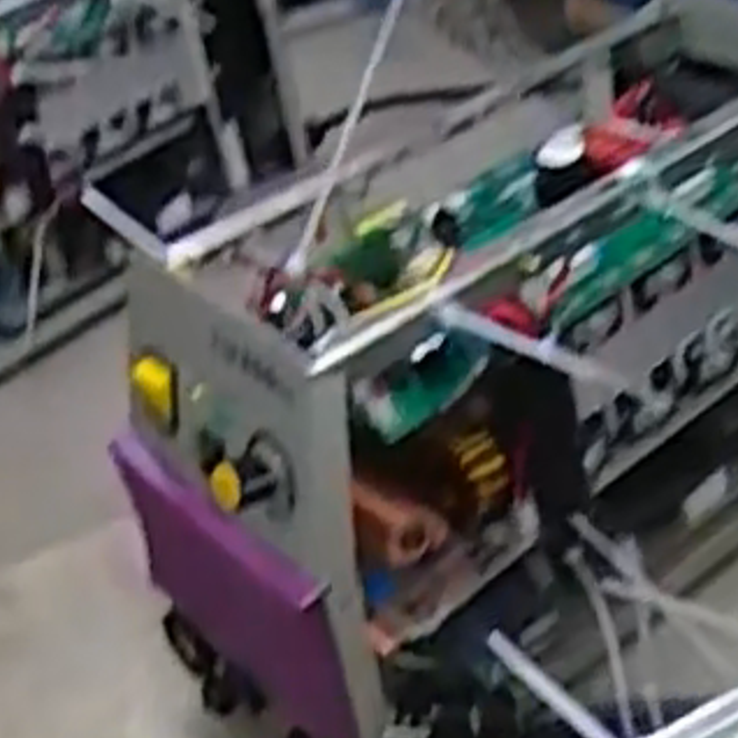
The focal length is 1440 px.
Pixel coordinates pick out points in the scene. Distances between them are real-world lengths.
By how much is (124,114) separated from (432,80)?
298 millimetres

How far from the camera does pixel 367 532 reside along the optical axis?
0.608 metres

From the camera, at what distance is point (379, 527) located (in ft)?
1.970

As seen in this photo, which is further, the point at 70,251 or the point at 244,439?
the point at 70,251

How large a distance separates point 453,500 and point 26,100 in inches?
18.09

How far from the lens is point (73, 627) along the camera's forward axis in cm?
78.5

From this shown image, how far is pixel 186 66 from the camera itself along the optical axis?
1013 millimetres

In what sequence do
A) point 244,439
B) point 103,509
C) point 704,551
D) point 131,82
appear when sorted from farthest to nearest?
point 131,82 > point 103,509 > point 704,551 > point 244,439

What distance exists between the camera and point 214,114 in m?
1.080

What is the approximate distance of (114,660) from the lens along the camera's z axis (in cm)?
75.5

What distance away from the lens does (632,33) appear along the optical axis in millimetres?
750

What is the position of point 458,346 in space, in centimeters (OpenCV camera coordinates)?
(3.5, -0.9, 56.9)

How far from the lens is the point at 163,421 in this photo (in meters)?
0.614

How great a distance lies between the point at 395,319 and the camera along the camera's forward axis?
54.6cm

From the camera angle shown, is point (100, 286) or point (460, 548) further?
point (100, 286)

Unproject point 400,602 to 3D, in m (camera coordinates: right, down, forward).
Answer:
(0.014, 0.099, 0.620)

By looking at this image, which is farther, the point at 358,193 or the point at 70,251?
the point at 70,251

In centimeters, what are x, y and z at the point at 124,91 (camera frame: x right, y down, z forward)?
(-16.3, -18.5, 96.5)

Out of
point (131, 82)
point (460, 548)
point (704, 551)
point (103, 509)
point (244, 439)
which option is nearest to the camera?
point (244, 439)

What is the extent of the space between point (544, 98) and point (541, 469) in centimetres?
19.7

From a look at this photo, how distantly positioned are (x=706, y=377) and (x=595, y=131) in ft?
0.430

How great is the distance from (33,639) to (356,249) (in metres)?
0.303

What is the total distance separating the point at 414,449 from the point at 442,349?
0.076m
